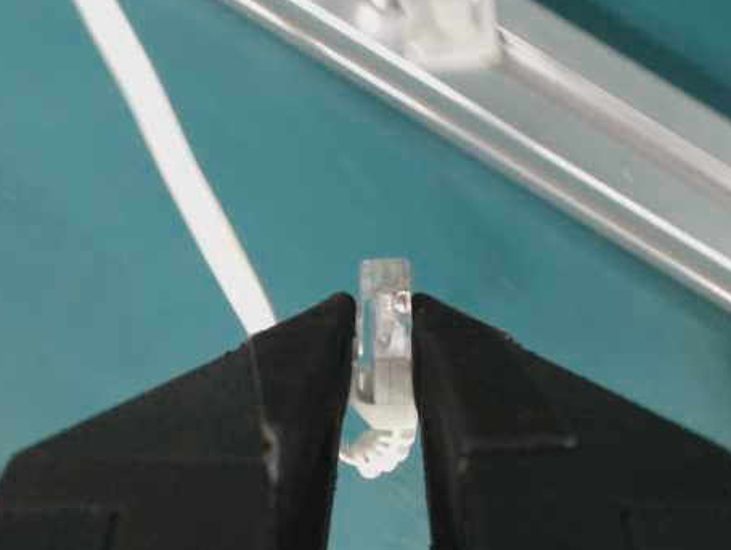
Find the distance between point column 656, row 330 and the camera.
About 25.3cm
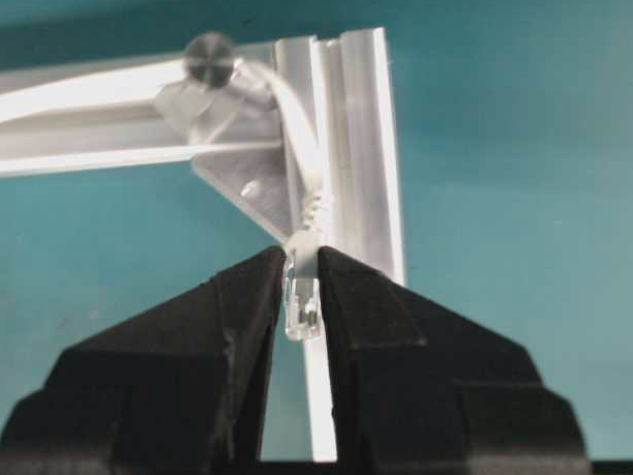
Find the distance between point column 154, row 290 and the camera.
About 23.1cm
